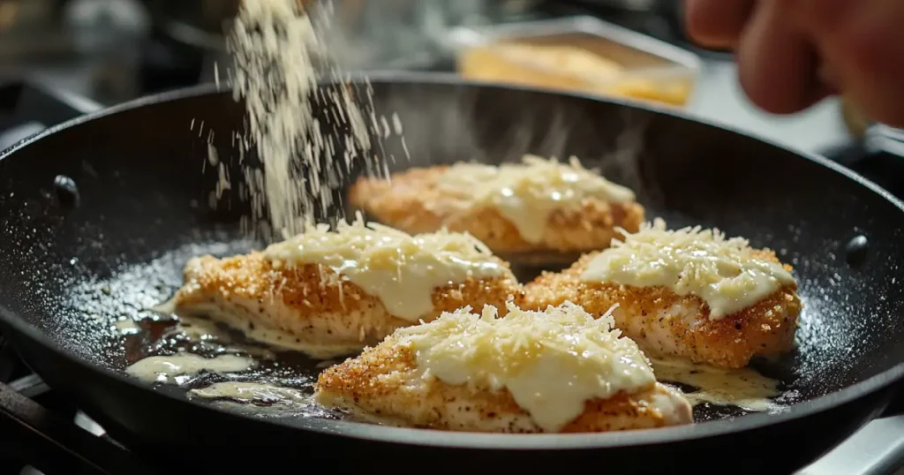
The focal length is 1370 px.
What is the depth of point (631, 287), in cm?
59.8
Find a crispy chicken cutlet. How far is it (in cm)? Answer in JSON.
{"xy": [505, 375], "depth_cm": 49.4}
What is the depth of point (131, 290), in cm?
61.2
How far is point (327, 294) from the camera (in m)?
0.592
